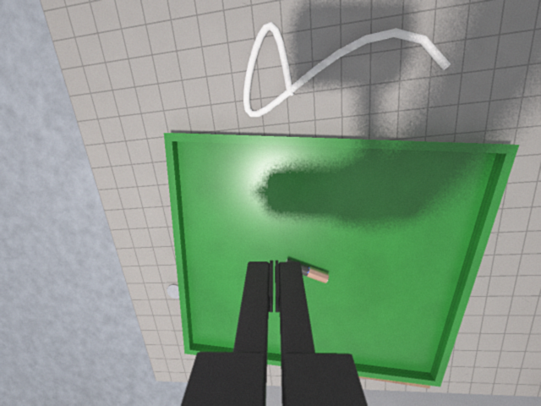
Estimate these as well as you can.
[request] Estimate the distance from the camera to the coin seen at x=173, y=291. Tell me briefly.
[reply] 26.4 cm or so.
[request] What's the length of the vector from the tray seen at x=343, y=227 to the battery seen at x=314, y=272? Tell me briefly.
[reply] Just about 5.3 cm.
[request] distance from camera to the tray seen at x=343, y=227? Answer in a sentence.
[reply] It's about 22.0 cm away.
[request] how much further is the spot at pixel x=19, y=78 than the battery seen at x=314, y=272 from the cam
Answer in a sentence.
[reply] It's 93.4 cm farther away.
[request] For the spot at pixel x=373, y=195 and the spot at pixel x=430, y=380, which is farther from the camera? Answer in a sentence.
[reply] My answer is the spot at pixel x=430, y=380.
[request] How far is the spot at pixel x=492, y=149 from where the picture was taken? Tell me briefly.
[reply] Estimated at 17.9 cm.
